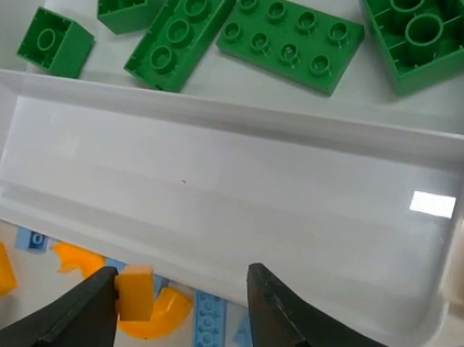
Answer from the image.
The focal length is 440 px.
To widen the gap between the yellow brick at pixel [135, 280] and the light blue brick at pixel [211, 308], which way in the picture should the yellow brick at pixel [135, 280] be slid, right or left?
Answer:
left
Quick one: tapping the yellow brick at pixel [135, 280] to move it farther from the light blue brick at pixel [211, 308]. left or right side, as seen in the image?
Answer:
right
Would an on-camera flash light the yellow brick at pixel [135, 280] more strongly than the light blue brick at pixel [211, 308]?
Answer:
yes
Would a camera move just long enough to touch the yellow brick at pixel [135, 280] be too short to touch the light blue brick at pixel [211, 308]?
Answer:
yes
